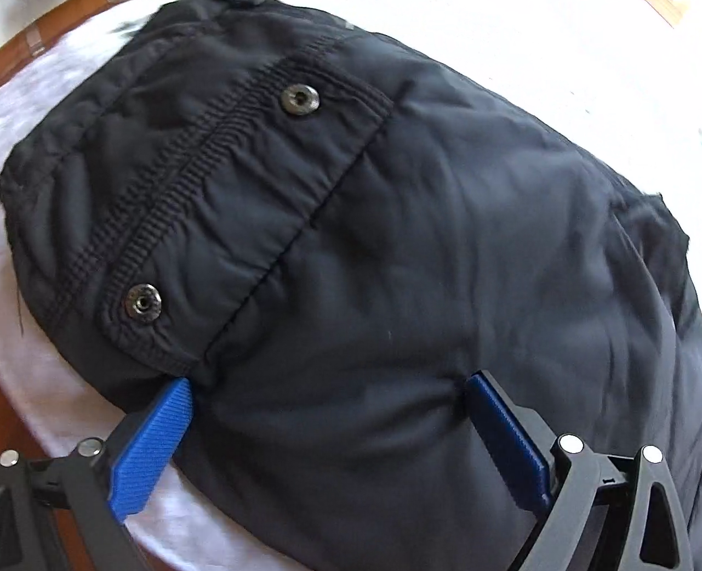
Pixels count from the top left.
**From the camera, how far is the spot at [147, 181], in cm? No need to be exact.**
8 centimetres

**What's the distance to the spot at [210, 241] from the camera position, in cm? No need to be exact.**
9 centimetres

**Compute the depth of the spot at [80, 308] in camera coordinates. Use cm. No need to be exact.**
8 centimetres

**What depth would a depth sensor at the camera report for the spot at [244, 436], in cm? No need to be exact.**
9 centimetres

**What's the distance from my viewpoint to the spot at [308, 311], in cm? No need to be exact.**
9 centimetres

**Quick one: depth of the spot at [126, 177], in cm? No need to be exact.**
8 centimetres

